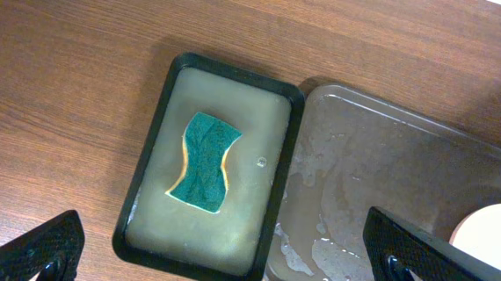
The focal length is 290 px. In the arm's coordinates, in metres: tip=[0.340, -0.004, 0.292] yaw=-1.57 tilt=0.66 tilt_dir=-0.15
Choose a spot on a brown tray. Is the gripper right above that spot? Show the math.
Brown tray: at (380, 157)
Where the gripper would land: (199, 191)
Gap right in the picture ≈ 0.270 m
Gap up in the picture ≈ 0.049 m
Picture right, in the arm's axes = (cos(yaw), sin(yaw)) = (cos(-1.57), sin(-1.57)) = (0.001, -1.000)
Picture up, in the arm's axes = (-sin(yaw), cos(yaw)) = (1.000, 0.001)
Move = gap right · picture right + gap up · picture up = 0.270 · (0.001, -1.000) + 0.049 · (1.000, 0.001) = (0.049, -0.270) m
Goal = tip + move = (0.340, -0.004) + (0.049, -0.270) = (0.389, -0.274) m
Length of the move = √(0.049² + (-0.270)²) = 0.274 m
Lined up (within 0.02 m)? 0.274 ≥ 0.02, so no
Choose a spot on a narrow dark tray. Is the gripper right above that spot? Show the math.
Narrow dark tray: at (134, 255)
Where the gripper would land: (199, 191)
Gap right in the picture ≈ -0.079 m
Gap up in the picture ≈ -0.080 m
Picture right, in the arm's axes = (cos(yaw), sin(yaw)) = (cos(-1.57), sin(-1.57)) = (0.001, -1.000)
Picture up, in the arm's axes = (-sin(yaw), cos(yaw)) = (1.000, 0.001)
Move = gap right · picture right + gap up · picture up = -0.079 · (0.001, -1.000) + (-0.080) · (1.000, 0.001) = (-0.080, 0.079) m
Goal = tip + move = (0.340, -0.004) + (-0.080, 0.079) = (0.260, 0.075) m
Length of the move = √((-0.080)² + 0.079²) = 0.112 m
Lined up (within 0.02 m)? 0.112 ≥ 0.02, so no
